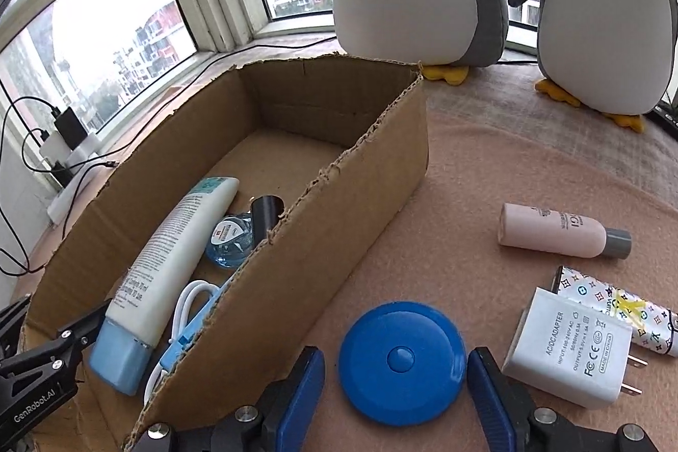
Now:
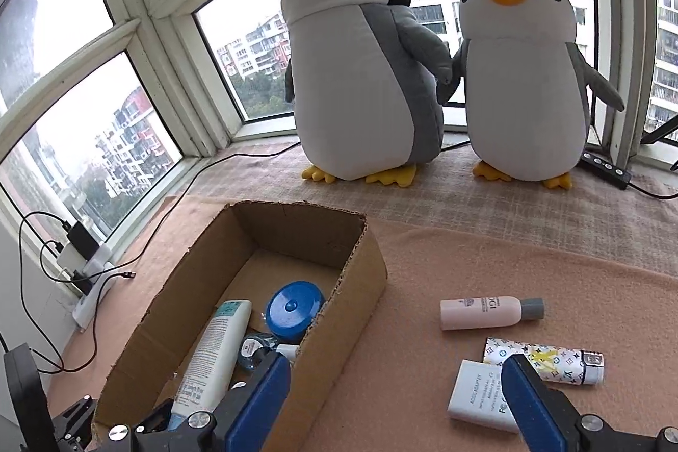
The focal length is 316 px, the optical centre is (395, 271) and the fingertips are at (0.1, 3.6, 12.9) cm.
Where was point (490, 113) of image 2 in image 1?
[572, 24]
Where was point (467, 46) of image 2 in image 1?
out of view
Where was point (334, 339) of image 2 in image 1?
[348, 221]
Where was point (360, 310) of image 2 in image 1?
[388, 194]
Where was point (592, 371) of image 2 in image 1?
out of view
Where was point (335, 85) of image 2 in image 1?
out of view
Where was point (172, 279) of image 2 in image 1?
[144, 145]
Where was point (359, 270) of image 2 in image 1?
[403, 128]
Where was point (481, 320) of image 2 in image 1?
[556, 240]
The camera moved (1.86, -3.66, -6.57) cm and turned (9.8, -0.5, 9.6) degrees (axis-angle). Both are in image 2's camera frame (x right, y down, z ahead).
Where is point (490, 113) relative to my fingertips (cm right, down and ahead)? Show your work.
In image 1: (572, 24)
Lens distortion: too large to triangulate
Depth ≈ 25.1 cm
Right of the camera ≈ 8.6 cm
Down from the camera ≈ -14.4 cm
From the fingertips = (right, down, depth) - fingertips = (8.6, -14.4, 25.1) - (0.1, 3.6, 12.9) = (8.5, -18.0, 12.2) cm
Between the fingers? no
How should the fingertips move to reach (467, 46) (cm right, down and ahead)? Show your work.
In image 1: out of view, so can't triangulate
Depth ≈ 22.3 cm
Right of the camera ≈ 6.5 cm
Down from the camera ≈ -20.1 cm
From the fingertips = (right, down, depth) - fingertips = (6.5, -20.1, 22.3) - (0.1, 3.6, 12.9) = (6.4, -23.7, 9.4) cm
Between the fingers? no
